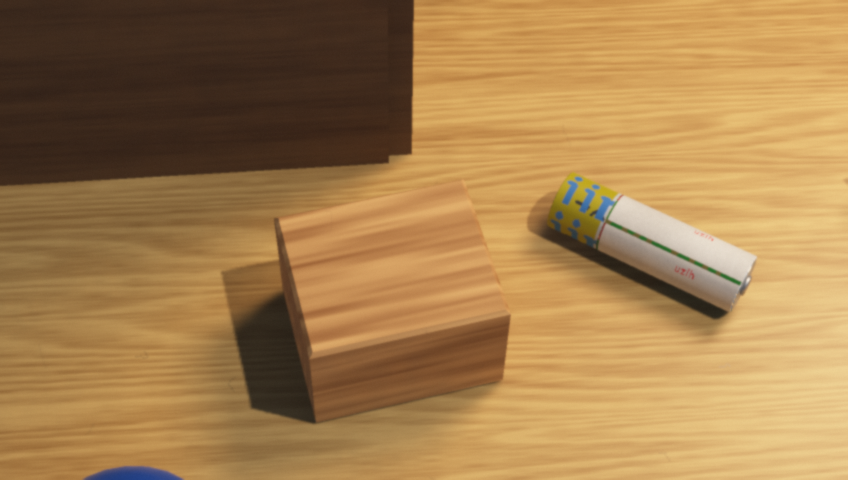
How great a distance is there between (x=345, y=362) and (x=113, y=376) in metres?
0.087

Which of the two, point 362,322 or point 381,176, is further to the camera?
point 381,176

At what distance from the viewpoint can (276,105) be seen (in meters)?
0.497

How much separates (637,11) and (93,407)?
0.860 ft

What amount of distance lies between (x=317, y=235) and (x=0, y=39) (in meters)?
0.118

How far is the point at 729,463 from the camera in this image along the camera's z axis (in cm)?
46.3

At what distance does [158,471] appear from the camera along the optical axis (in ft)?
1.344

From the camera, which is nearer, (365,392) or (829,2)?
(365,392)

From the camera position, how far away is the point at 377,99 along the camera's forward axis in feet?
1.636

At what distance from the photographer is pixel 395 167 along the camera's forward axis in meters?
0.528

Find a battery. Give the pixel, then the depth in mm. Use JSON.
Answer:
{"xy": [652, 241], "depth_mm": 488}

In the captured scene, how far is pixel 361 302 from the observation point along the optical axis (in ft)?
1.454

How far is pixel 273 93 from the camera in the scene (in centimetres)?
49.1

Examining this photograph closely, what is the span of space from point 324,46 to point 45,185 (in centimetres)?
12.2

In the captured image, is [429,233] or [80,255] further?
[80,255]

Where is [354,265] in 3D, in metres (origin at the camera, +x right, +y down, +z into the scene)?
(-0.022, 0.008, 0.451)

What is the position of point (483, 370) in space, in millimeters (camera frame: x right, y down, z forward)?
(19, 42, 468)

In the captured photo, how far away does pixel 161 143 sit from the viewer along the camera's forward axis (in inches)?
20.01
